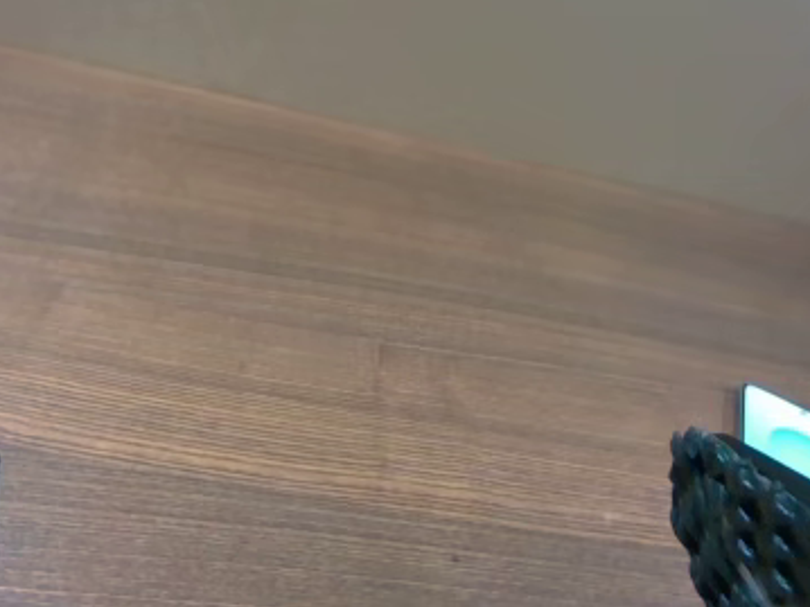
<question>Fingertips to the phone at (786, 432): how far?</question>
<answer>39.6 centimetres</answer>
